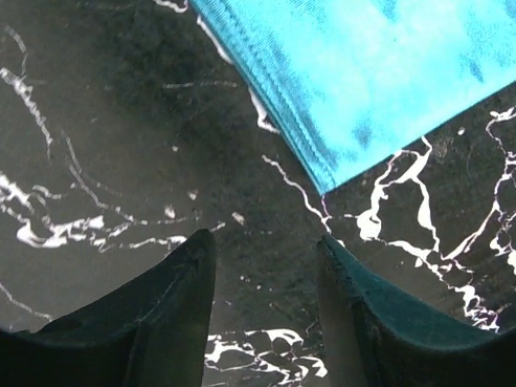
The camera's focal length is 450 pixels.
Input: Determine whether the cloth at x=378, y=24 is within 10 centimeters of the end-effector fingertips. Reply YES or NO.
Output: YES
